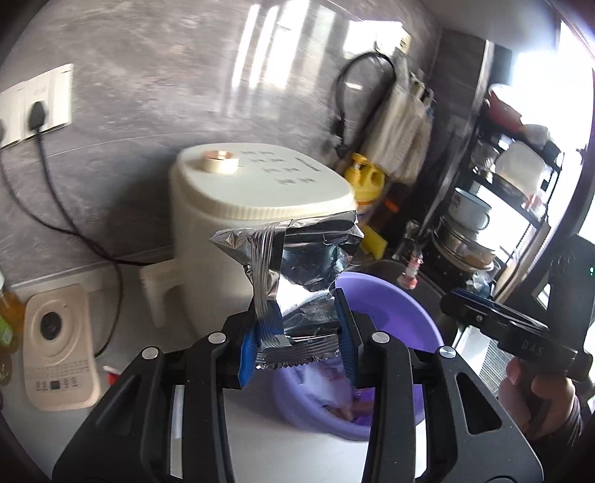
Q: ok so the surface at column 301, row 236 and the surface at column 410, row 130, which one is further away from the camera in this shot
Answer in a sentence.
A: Seen from the camera, of the surface at column 301, row 236 and the surface at column 410, row 130 the further one is the surface at column 410, row 130.
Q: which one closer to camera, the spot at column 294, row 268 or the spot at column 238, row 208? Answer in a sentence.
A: Of the spot at column 294, row 268 and the spot at column 238, row 208, the one in front from the camera's view is the spot at column 294, row 268.
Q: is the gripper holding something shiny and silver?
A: yes, a shiny silver packet
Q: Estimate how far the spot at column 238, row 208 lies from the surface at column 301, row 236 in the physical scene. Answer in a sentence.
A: Going straight from the surface at column 301, row 236 to the spot at column 238, row 208 covers 9.3 cm.
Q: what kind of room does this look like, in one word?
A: kitchen
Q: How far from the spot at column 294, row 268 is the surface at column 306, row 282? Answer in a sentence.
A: The estimated distance from the spot at column 294, row 268 to the surface at column 306, row 282 is 0.9 cm.
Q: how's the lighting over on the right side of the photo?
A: very bright, blown out in places
